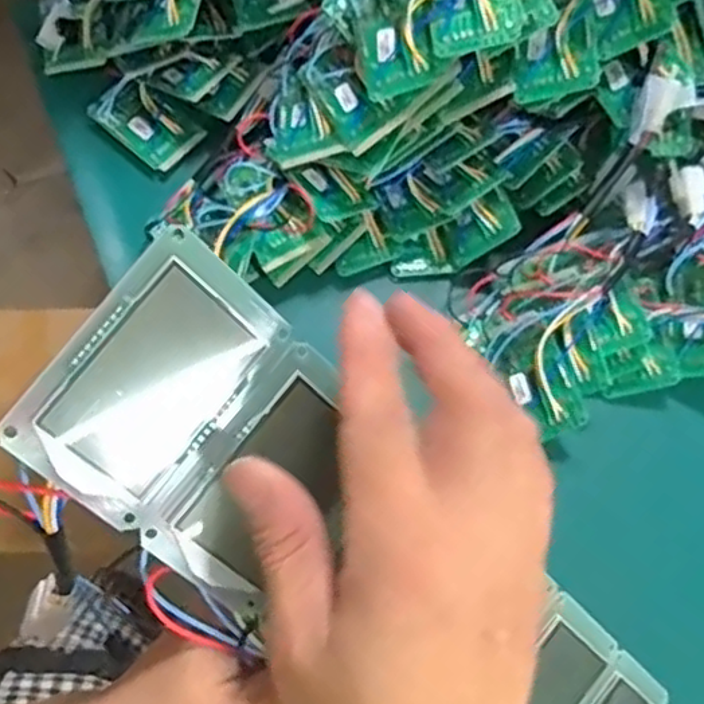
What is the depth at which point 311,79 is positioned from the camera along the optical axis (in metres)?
0.55

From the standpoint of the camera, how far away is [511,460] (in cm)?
21.5

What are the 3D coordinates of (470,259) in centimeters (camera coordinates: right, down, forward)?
(8.0, -6.2, 57.6)

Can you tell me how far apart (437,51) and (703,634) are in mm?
403

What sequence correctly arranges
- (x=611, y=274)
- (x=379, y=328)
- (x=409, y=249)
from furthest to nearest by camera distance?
(x=409, y=249)
(x=611, y=274)
(x=379, y=328)

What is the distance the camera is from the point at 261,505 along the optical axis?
212 mm

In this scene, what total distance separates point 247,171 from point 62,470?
404 mm

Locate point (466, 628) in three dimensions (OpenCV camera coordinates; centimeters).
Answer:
(2.7, 6.5, 19.0)

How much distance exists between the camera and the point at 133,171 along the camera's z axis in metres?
0.61

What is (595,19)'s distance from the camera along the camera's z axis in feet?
1.72

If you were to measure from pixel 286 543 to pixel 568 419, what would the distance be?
357 mm

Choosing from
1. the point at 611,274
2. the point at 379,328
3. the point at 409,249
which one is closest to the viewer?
the point at 379,328

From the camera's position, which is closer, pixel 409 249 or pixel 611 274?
pixel 611 274

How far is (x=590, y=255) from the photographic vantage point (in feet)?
1.83

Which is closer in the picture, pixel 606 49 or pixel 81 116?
pixel 606 49

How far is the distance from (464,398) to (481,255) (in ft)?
1.24

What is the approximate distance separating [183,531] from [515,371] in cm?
35.9

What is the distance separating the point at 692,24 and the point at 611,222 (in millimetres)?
129

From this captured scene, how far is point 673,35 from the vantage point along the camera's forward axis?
1.789 ft

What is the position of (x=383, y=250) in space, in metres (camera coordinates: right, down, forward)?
(0.021, -0.070, 0.583)

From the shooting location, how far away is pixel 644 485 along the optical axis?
1.845ft

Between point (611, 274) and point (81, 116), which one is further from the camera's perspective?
point (81, 116)

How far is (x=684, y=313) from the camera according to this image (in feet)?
1.82
